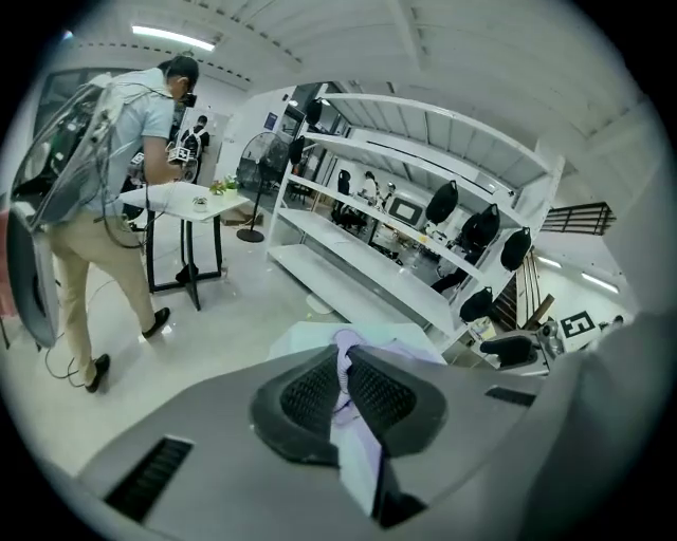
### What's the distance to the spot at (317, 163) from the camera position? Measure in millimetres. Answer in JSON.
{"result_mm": 5362}

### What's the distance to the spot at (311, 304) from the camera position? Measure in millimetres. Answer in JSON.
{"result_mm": 1492}

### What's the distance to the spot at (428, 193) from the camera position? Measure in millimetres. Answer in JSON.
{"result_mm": 1315}

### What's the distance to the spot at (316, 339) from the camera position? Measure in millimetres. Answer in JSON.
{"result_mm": 455}

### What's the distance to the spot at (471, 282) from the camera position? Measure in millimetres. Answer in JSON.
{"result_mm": 1179}

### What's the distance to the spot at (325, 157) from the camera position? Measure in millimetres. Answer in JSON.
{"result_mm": 5434}

